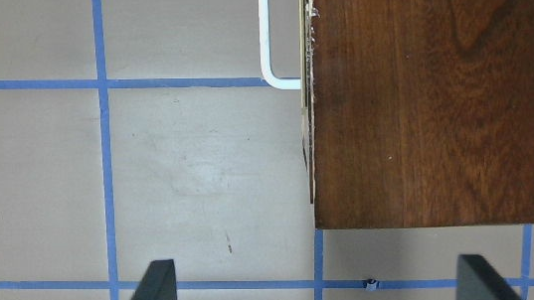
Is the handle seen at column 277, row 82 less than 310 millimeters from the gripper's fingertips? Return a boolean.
True
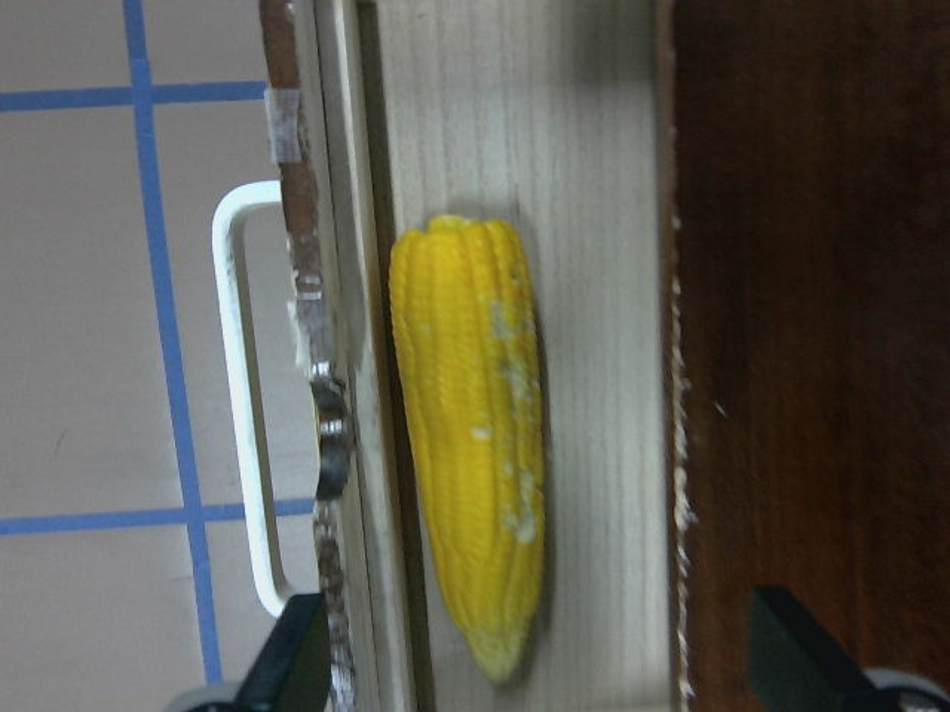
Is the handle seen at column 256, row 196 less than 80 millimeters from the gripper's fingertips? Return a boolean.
False
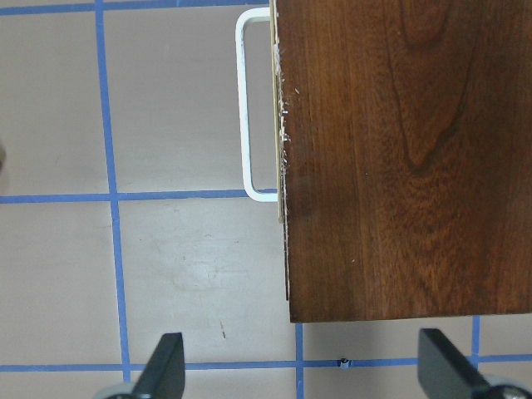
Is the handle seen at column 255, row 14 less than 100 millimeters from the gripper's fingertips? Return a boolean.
False
